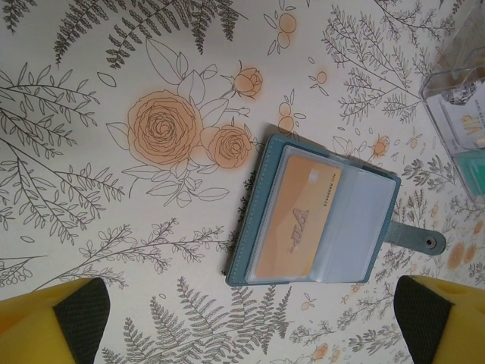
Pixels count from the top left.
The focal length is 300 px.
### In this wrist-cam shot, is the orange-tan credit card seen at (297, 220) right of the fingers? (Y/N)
Y

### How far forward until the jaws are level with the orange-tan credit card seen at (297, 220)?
The orange-tan credit card seen at (297, 220): 0.105 m.

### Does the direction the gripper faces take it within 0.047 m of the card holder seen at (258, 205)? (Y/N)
Y

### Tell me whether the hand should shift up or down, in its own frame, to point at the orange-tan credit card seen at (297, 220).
Move down.

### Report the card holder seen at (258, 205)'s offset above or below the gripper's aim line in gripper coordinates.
The gripper should go 0.024 m down.

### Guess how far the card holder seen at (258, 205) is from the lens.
0.189 m, roughly.

